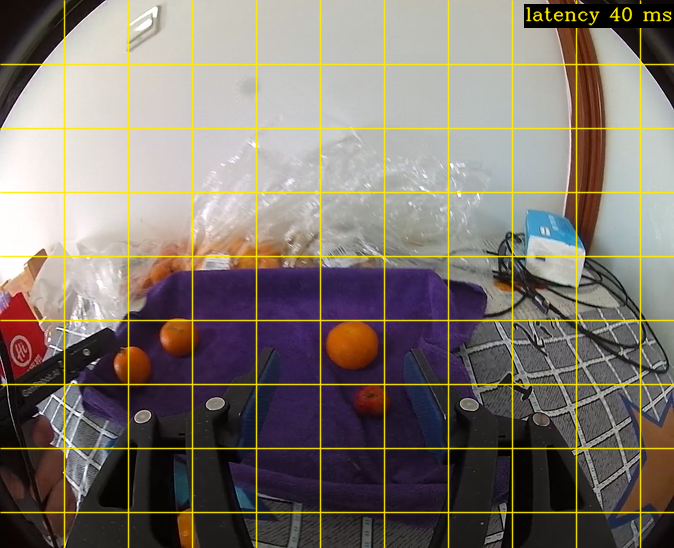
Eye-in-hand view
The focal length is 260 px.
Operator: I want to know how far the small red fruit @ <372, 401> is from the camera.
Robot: Approximately 158 millimeters.
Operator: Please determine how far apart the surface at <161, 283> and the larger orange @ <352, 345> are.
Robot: That's roughly 267 millimeters.
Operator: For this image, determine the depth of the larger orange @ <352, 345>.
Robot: Approximately 191 millimeters.
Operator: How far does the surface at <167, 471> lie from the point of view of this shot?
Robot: Its depth is about 50 millimeters.
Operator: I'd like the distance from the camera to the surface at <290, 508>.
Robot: Somewhere near 115 millimeters.
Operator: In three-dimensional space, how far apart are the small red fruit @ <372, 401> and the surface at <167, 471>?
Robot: 131 millimeters or so.
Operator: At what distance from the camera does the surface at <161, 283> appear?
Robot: I'd say 283 millimeters.
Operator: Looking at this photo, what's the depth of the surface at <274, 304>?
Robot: 277 millimeters, roughly.
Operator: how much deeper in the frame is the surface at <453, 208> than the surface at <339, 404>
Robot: About 134 millimeters.
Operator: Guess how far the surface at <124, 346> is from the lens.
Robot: Close to 205 millimeters.
